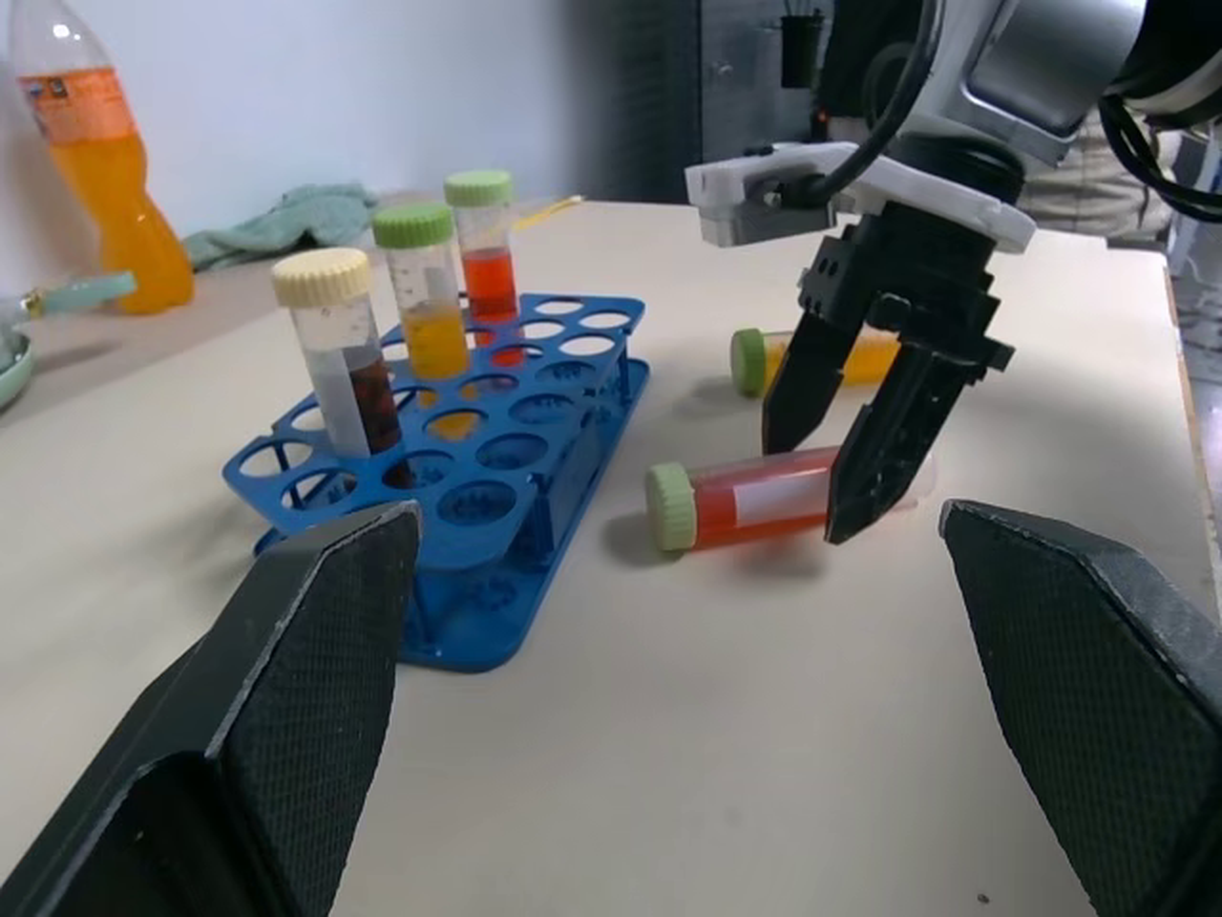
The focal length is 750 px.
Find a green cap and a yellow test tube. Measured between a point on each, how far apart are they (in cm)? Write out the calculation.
Green cap: at (413, 224), depth ≈ 31.4 cm
Yellow test tube: at (757, 352), depth ≈ 41.0 cm
Difference in the image plane ≈ 16.7 cm
Depth difference = 41.0 - 31.4 = 9.6 cm
Straight-line distance = √(difference in the image plane² + depth difference²) = √(16.7² + 9.6²) = 19.3 cm
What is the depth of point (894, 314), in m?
0.249
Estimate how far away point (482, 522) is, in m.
0.262
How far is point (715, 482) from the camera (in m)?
0.293
